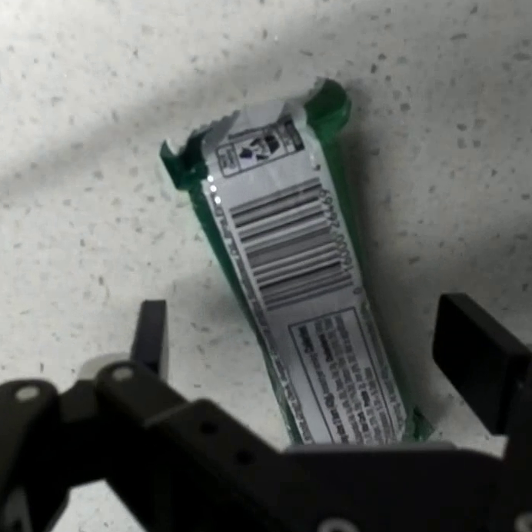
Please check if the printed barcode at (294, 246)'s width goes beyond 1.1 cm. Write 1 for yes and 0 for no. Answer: 1
